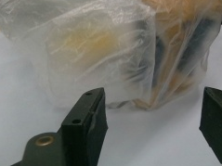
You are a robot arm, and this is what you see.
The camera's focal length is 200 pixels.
**Point (109, 138) to the bag @ (114, 38), how far (inches)?**
4.1

**Which sits closer to the camera, the bag @ (114, 38) or point (78, 161), in this frame?**
point (78, 161)

**Which is nearer to the camera, would you say: point (213, 73) or point (114, 13)?**
point (114, 13)

**Point (109, 138) closer than point (211, 102)? Reply YES or NO.**
NO.

**distance point (29, 108) and point (114, 13)
(in inches)**
5.7

